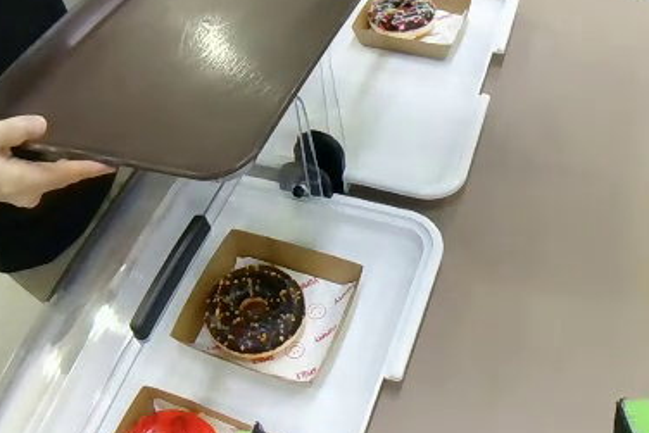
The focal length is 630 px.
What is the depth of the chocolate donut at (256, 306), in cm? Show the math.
Actual size ≈ 9.1 cm
Edge pixels: (210, 334), (300, 289)
Apparent size = sqrt((300 - 210)^2 + (334 - 289)^2) = 101 px
Distance = focal length * actual size / apparent size = 630 * 9.1 / 101 = 56.8 cm
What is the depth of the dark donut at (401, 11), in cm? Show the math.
Actual size ≈ 9.4 cm
Edge pixels: (368, 11), (435, 11)
Apparent size = 435 - 368 = 67 px
Distance = focal length * actual size / apparent size = 630 * 9.4 / 67 = 88.4 cm
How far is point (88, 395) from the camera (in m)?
0.525
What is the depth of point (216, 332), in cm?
53.9
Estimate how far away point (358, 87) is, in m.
0.770
